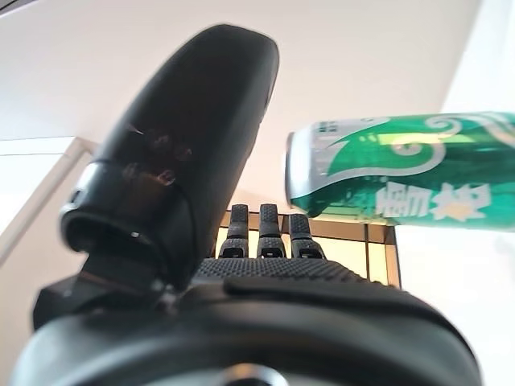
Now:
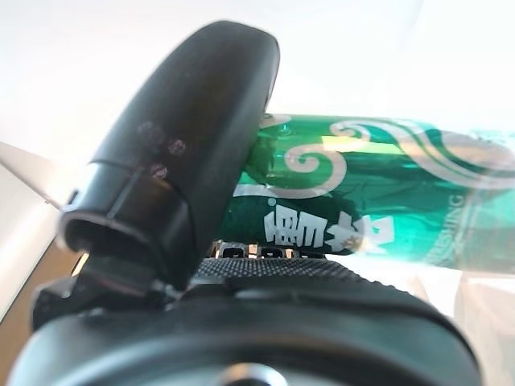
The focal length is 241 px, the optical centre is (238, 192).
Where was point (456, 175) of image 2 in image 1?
out of view
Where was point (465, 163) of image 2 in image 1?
out of view
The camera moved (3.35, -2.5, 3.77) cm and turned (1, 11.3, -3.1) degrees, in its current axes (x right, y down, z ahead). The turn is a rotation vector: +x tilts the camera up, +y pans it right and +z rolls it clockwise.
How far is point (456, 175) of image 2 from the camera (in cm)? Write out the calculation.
In image 1: out of view, so can't triangulate
Estimated depth ≈ 7.8 cm
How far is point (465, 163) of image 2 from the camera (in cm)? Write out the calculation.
In image 1: out of view, so can't triangulate
Estimated depth ≈ 7.8 cm
